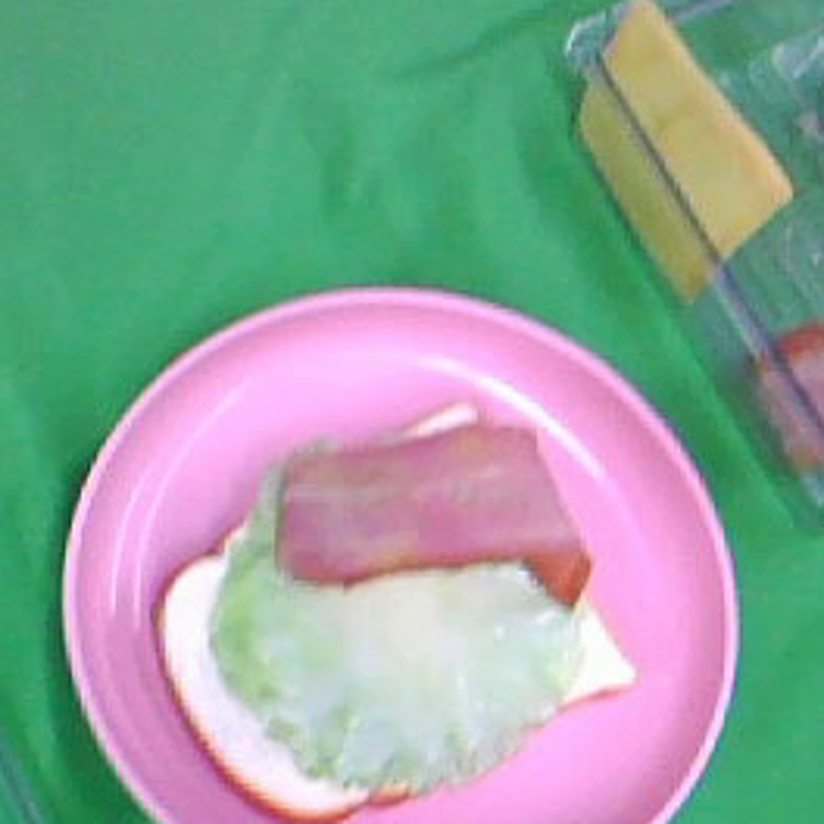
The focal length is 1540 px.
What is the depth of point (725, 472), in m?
0.54
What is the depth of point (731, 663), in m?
0.48
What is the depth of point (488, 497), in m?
0.46
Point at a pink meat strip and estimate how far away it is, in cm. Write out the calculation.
Location: (463, 494)
Edge pixels: (281, 494), (567, 515)
Apparent size = √((567 - 281)² + (515 - 494)²) = 287 px
Actual size ≈ 8.8 cm
Distance from the camera = focal length · actual size / apparent size = 1540 · 8.8 / 287 = 47.2 cm
